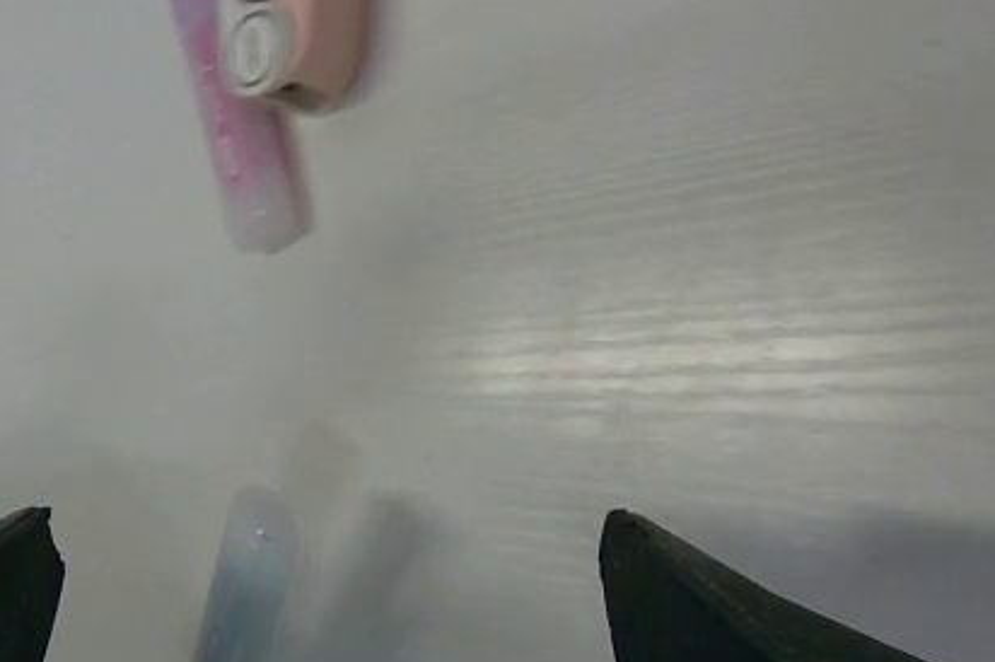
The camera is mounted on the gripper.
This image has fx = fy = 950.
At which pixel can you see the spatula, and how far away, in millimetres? The camera can't see the spatula from here.
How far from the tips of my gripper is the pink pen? 170 millimetres
